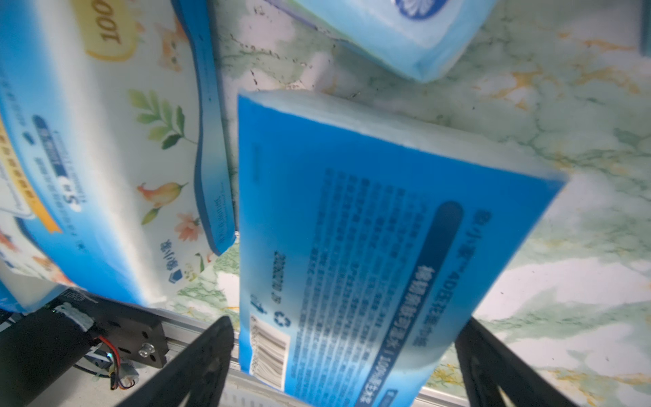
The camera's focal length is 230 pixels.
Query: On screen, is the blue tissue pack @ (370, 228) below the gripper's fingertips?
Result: no
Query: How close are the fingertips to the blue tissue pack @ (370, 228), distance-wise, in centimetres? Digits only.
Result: 5.4
